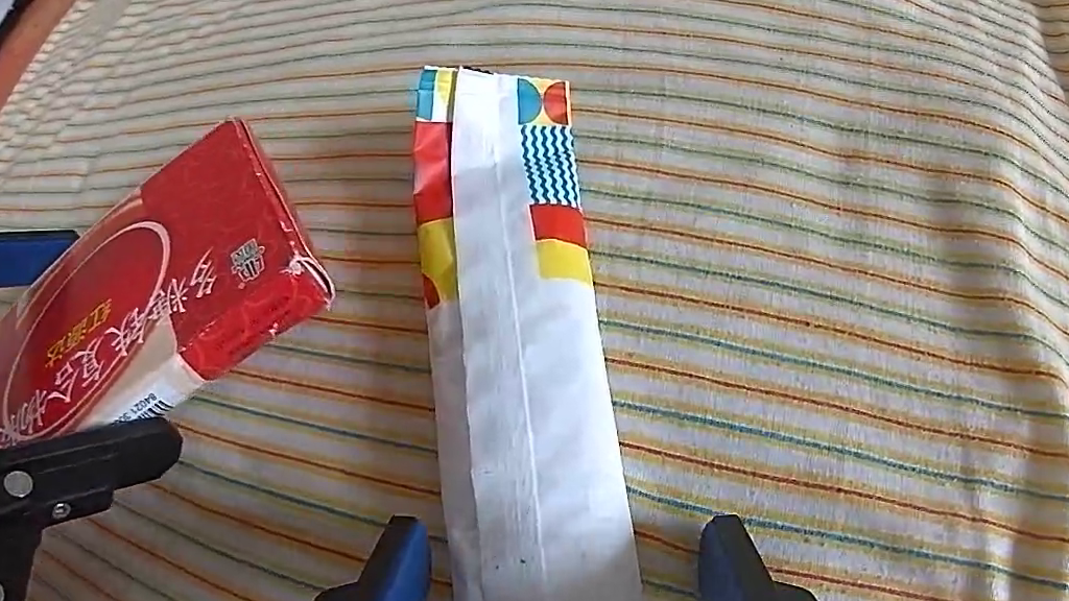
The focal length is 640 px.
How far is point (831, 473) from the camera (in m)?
0.123
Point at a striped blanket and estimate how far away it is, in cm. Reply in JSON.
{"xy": [840, 112], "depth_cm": 15.7}
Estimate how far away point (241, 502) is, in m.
0.143
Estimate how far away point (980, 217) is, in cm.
13.8
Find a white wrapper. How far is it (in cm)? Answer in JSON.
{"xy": [538, 487], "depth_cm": 11.7}
